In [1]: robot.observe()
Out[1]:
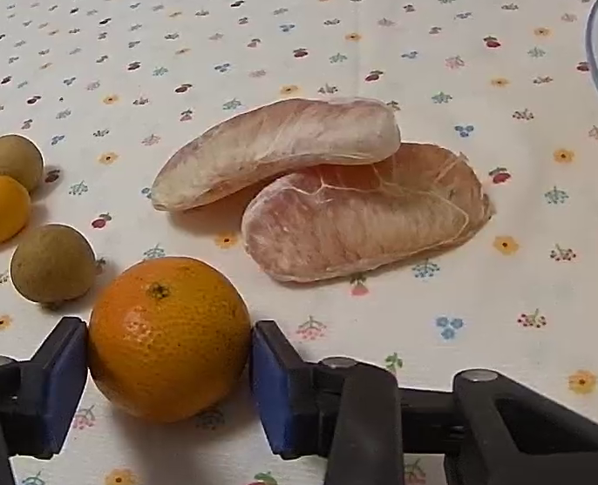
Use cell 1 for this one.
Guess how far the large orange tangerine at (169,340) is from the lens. It's about 5.1 inches away.
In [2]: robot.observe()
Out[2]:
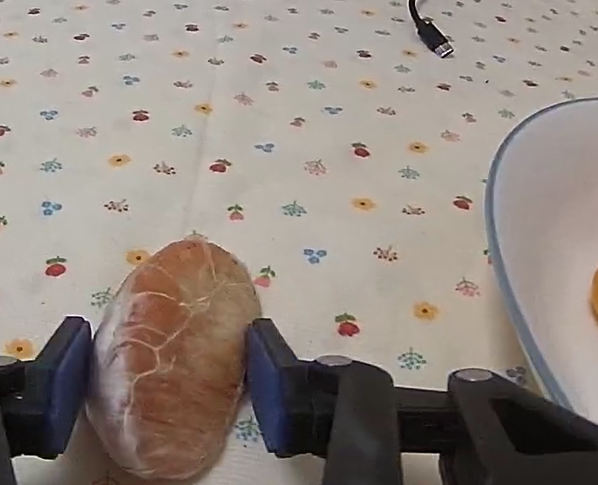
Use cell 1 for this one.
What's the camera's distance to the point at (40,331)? The point at (40,331) sits about 7.8 inches away.
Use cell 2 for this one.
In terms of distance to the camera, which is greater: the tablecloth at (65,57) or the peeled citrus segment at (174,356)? That's the tablecloth.
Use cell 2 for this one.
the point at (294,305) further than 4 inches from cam Yes
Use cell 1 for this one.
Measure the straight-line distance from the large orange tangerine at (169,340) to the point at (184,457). Close to 1.7 inches.
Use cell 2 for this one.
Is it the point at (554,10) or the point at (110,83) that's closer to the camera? The point at (110,83), it seems.
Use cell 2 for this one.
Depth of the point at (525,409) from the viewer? It's 3.5 inches away.
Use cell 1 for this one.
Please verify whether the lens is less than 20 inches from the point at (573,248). Yes
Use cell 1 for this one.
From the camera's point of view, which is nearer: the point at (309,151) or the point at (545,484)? That's the point at (545,484).
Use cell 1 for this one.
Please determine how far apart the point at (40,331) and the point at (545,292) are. roughly 6.1 inches
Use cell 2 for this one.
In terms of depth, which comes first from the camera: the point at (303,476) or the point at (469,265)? the point at (303,476)
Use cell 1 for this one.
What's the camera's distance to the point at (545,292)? That's 6.9 inches.
